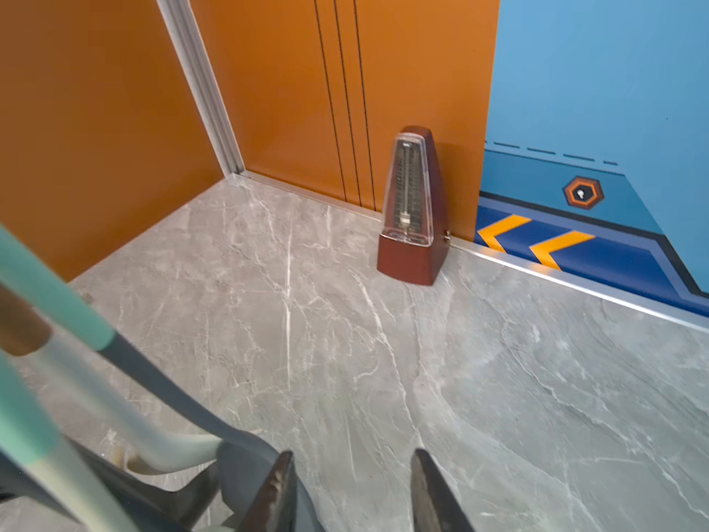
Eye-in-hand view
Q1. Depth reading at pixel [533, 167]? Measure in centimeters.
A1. 49.5

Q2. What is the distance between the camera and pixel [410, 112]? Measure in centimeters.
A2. 55.4

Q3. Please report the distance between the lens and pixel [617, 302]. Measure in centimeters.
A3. 48.2

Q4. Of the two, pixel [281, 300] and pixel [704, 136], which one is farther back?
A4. pixel [281, 300]

